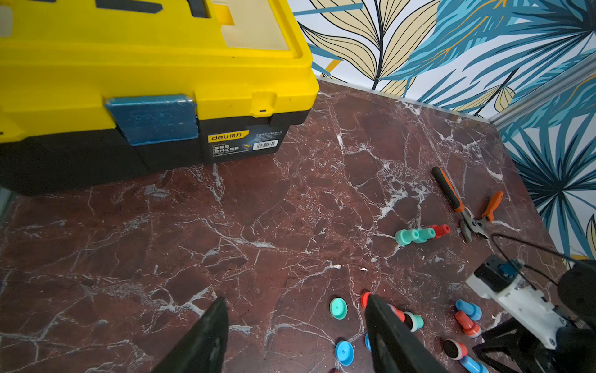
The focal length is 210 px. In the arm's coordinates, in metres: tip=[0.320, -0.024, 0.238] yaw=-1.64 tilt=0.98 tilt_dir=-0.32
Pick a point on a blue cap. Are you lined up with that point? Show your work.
Blue cap: pixel (344, 350)
Spot straight below the gripper: (239, 300)
Gap right in the image ≈ 0.156 m
Gap up in the image ≈ -0.060 m
Image right, in the arm's axes = (cos(yaw), sin(yaw)) = (cos(-1.64), sin(-1.64)) = (-0.069, -0.998)
Image up, in the arm's axes = (-sin(yaw), cos(yaw)) = (0.998, -0.069)
Move = gap right * image right + gap up * image up = 0.156 * (-0.069, -0.998) + (-0.060) * (0.998, -0.069) = (-0.071, -0.152) m
New position = tip + move = (0.320, -0.024) + (-0.071, -0.152) = (0.249, -0.176) m
Length of the move = sqrt((-0.071)^2 + (-0.152)^2) = 0.168 m
Lined up (within 0.02 m)? 0.168 >= 0.02, so no
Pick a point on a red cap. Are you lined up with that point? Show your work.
Red cap: pixel (441, 229)
Spot straight below the gripper: (239, 300)
Gap right in the image ≈ 0.372 m
Gap up in the image ≈ 0.116 m
Image right, in the arm's axes = (cos(yaw), sin(yaw)) = (cos(-1.64), sin(-1.64)) = (-0.069, -0.998)
Image up, in the arm's axes = (-sin(yaw), cos(yaw)) = (0.998, -0.069)
Move = gap right * image right + gap up * image up = 0.372 * (-0.069, -0.998) + 0.116 * (0.998, -0.069) = (0.090, -0.379) m
New position = tip + move = (0.320, -0.024) + (0.090, -0.379) = (0.410, -0.403) m
Length of the move = sqrt(0.090^2 + (-0.379)^2) = 0.390 m
Lined up (within 0.02 m)? 0.390 >= 0.02, so no
